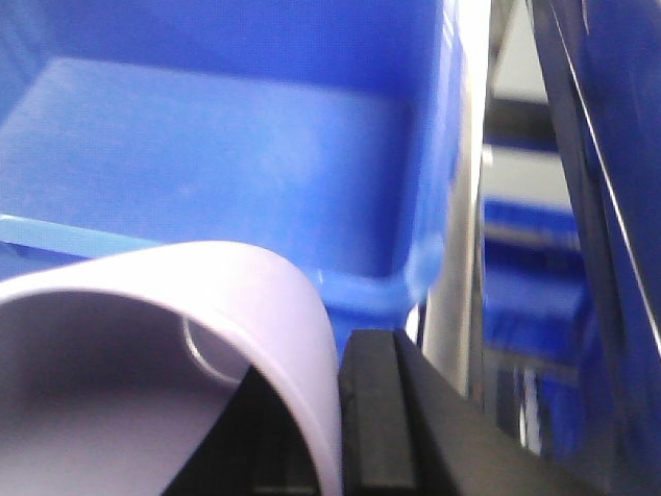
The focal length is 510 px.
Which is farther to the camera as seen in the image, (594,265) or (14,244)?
(594,265)

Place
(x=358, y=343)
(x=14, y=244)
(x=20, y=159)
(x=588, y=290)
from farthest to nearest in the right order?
1. (x=20, y=159)
2. (x=588, y=290)
3. (x=14, y=244)
4. (x=358, y=343)

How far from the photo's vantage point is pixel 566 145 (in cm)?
49.5

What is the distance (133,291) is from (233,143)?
1.411 feet

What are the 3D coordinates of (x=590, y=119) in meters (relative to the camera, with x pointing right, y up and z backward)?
(0.236, 0.117, -0.469)

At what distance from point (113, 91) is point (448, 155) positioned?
0.406 meters

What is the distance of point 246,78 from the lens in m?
0.542

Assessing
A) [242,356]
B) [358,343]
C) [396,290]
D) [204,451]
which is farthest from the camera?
[396,290]

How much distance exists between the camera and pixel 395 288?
227 mm

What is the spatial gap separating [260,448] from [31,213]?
451 mm

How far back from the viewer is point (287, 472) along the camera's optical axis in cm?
7.9

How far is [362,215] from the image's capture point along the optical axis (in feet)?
1.454

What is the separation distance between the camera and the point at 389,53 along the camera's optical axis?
18.99 inches

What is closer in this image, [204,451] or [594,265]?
[204,451]

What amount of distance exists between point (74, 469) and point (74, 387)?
0.062ft

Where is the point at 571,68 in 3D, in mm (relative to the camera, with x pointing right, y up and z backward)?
(237, 177, -506)

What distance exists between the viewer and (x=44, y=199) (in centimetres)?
46.1

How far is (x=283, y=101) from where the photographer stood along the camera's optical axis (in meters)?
0.522

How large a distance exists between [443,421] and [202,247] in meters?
0.064

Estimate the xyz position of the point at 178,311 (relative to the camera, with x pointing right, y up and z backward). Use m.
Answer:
(-0.023, -0.009, -0.078)

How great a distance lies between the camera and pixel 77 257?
10.89 inches

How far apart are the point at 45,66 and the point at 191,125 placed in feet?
0.589

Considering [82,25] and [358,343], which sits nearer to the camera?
[358,343]
